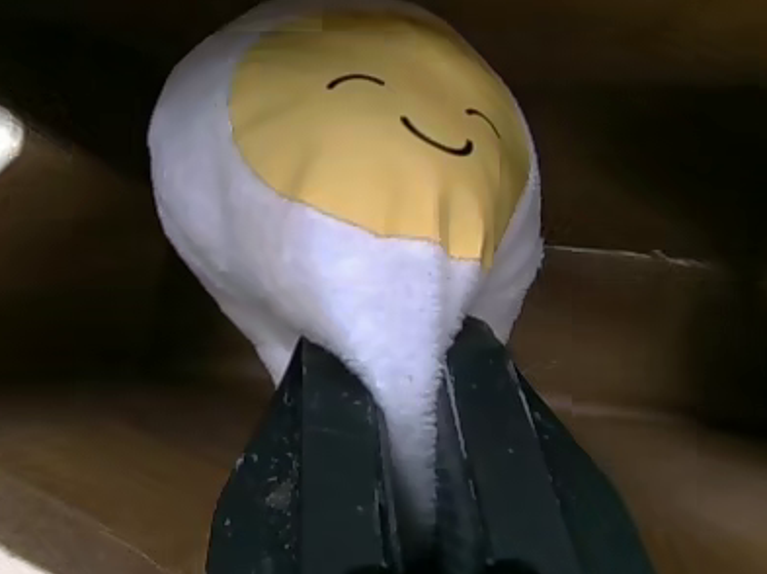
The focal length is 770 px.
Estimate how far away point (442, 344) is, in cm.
7.6
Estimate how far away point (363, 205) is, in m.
0.079
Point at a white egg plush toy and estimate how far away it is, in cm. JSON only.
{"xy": [346, 170], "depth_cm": 8.2}
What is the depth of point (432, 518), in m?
0.071
